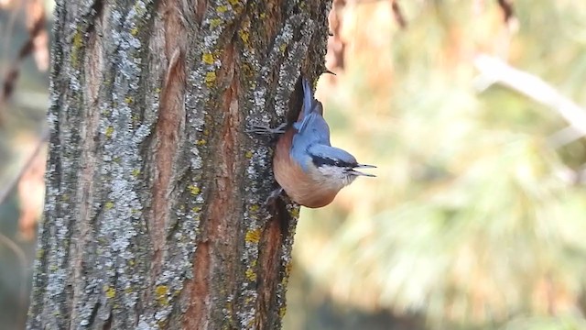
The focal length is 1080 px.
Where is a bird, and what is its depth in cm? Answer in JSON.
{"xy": [312, 158], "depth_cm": 67.4}
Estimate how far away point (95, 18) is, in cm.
60.5
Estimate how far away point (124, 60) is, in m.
0.600
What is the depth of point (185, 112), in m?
0.608
